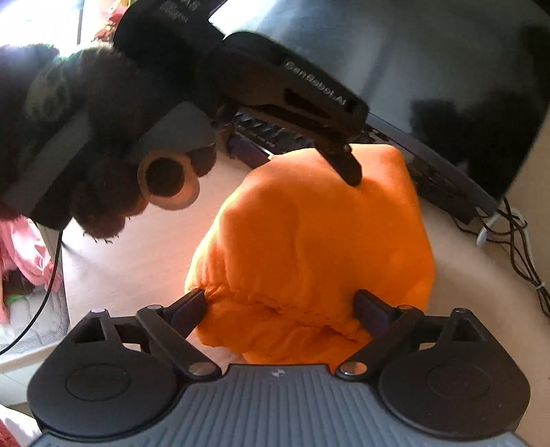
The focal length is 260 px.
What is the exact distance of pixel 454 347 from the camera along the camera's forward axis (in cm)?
5.7

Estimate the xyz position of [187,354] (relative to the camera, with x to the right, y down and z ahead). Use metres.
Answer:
(-0.024, 0.032, 0.061)

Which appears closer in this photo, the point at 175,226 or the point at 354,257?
the point at 354,257

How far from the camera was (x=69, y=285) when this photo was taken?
0.519ft

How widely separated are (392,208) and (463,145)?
0.147m

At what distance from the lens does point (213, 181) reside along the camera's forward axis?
0.925ft

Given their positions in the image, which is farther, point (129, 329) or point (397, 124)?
point (397, 124)

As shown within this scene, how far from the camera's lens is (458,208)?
35.1 cm

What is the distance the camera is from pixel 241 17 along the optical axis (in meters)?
0.414

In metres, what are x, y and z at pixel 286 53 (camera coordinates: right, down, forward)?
(0.004, -0.088, 0.103)

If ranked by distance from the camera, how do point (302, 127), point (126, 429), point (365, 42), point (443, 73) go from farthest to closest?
point (365, 42) > point (443, 73) > point (302, 127) > point (126, 429)

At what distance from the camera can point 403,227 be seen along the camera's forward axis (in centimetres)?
15.7

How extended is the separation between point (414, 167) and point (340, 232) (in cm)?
35.0

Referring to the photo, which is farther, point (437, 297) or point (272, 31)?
point (272, 31)

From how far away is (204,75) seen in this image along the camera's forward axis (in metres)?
0.112

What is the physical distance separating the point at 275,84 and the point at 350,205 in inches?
3.31

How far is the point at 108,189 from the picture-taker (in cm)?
9.7

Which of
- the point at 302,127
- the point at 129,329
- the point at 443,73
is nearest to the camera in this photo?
the point at 129,329

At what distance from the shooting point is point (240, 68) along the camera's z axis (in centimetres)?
10.8

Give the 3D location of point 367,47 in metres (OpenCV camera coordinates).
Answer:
(0.119, -0.247, 0.257)

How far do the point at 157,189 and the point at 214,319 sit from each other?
0.068 meters

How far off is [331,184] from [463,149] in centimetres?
17.7

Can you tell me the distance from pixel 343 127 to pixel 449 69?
20.6cm
